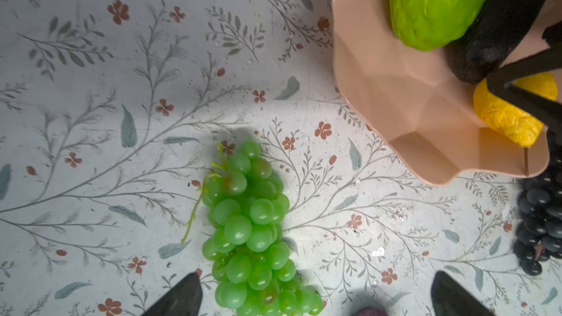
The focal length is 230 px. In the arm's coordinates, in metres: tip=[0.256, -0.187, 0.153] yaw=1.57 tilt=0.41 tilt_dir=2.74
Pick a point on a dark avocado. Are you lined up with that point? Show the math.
Dark avocado: at (496, 24)
Going straight down, the gripper lands at: (291, 192)
Gap right in the image ≈ 0.161 m
Gap up in the image ≈ 0.136 m
Image right, in the arm's axes = (cos(yaw), sin(yaw)) = (cos(1.57), sin(1.57)) = (0.001, 1.000)
Image up, in the arm's axes = (-sin(yaw), cos(yaw)) = (-1.000, 0.001)
Move = gap right × image right + gap up × image up = 0.161 × (0.001, 1.000) + 0.136 × (-1.000, 0.001) = (-0.136, 0.161) m
Goal = tip + move = (0.256, -0.187) + (-0.136, 0.161) = (0.120, -0.026) m
Distance to move = √((-0.136)² + 0.161²) = 0.211 m
Lined up (within 0.02 m)? 0.211 ≥ 0.02, so no
